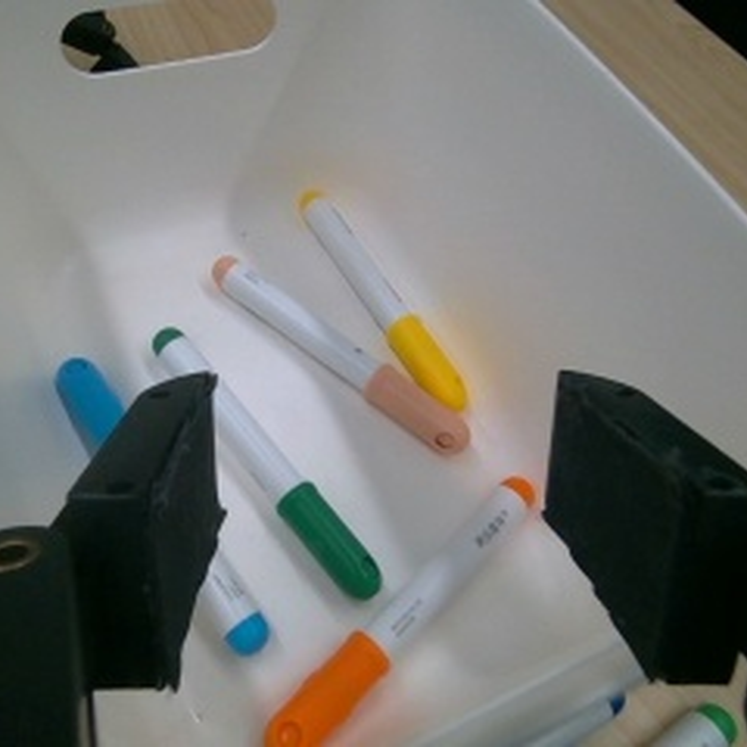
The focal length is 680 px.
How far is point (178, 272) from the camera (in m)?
0.31
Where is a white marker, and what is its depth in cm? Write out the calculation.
Position in the image: (387, 390)
Edges: (217, 261), (463, 446)
Size in the image = sqrt((463 - 217)**2 + (446 - 261)**2) = 308 px
Real size ~ 13.2 cm
Distance = focal length * real size / size in the image = 680 * 13.2 / 308 = 29.1 cm
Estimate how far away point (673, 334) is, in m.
0.19
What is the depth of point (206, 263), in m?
0.32
